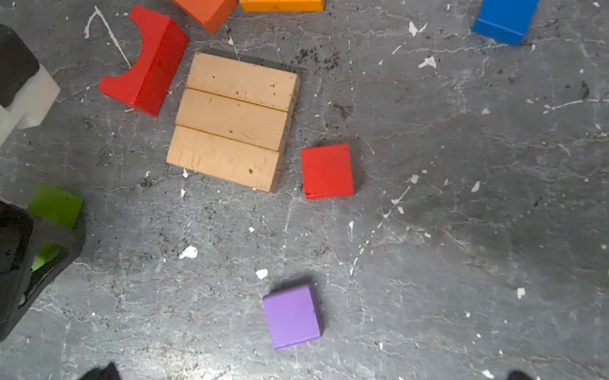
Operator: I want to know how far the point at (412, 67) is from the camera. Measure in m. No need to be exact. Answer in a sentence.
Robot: From the viewpoint of this photo, the point at (412, 67) is 0.25 m away.
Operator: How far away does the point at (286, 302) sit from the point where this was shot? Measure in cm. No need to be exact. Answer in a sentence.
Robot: The point at (286, 302) sits 24 cm from the camera.
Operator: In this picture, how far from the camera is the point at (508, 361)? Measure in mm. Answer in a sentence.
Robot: From the lens, the point at (508, 361) is about 229 mm away.
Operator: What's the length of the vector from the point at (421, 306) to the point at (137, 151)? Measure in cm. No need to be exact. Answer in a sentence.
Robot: Going straight from the point at (421, 306) to the point at (137, 151) covers 22 cm.
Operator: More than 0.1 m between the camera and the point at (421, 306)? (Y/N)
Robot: Y.
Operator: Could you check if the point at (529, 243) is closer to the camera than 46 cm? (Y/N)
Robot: Y.
